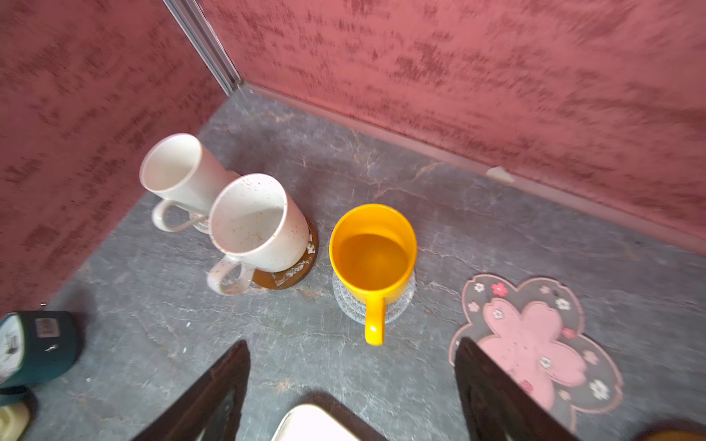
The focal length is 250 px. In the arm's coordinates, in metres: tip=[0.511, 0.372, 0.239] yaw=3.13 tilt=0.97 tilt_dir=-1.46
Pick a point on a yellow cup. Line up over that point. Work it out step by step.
Yellow cup: pixel (383, 225)
Where the gripper would land: (381, 359)
Error right in the picture ≈ 0.013 m
Error up in the picture ≈ 0.122 m
Picture right, in the arm's axes = (cos(yaw), sin(yaw)) = (cos(3.13), sin(3.13)) = (-1.000, 0.012)
Picture up, in the arm's axes = (-sin(yaw), cos(yaw)) = (-0.012, -1.000)
Move = error right × picture right + error up × picture up = 0.013 × (-1.000, 0.012) + 0.122 × (-0.012, -1.000) = (-0.014, -0.122) m
Goal = tip + move = (0.511, 0.372) + (-0.014, -0.122) = (0.497, 0.250) m
Length of the move = √((-0.014)² + (-0.122)²) = 0.123 m
Already lined up (within 0.02 m)? 0.123 ≥ 0.02, so no
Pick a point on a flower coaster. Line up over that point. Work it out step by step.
Flower coaster: pixel (535, 342)
Where the gripper would land: (381, 359)
Error right in the picture ≈ 0.165 m
Error up in the picture ≈ 0.017 m
Picture right, in the arm's axes = (cos(yaw), sin(yaw)) = (cos(3.13), sin(3.13)) = (-1.000, 0.012)
Picture up, in the arm's axes = (-sin(yaw), cos(yaw)) = (-0.012, -1.000)
Move = error right × picture right + error up × picture up = 0.165 × (-1.000, 0.012) + 0.017 × (-0.012, -1.000) = (-0.165, -0.015) m
Goal = tip + move = (0.511, 0.372) + (-0.165, -0.015) = (0.346, 0.357) m
Length of the move = √((-0.165)² + (-0.015)²) = 0.166 m
Already lined up (within 0.02 m)? 0.166 ≥ 0.02, so no
